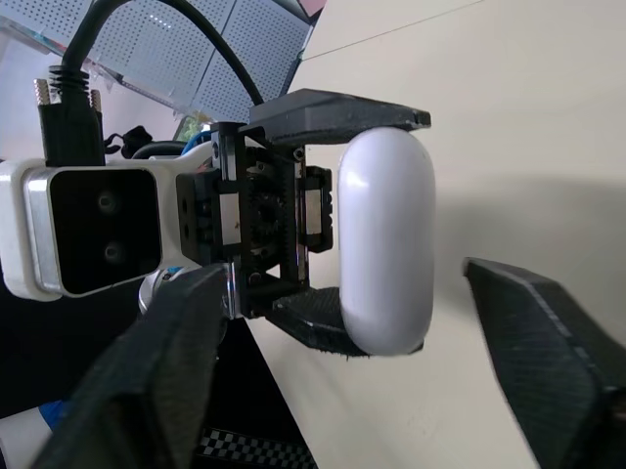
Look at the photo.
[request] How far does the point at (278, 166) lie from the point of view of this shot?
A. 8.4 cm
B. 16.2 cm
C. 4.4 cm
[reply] B.
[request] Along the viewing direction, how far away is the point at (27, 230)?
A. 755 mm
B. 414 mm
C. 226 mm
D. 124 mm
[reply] D.
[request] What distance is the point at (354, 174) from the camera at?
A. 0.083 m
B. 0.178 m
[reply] A.
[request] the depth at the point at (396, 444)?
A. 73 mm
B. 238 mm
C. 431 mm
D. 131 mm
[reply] B.
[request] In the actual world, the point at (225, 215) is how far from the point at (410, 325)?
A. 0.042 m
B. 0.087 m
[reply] B.
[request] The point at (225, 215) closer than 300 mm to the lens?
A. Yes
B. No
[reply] A.
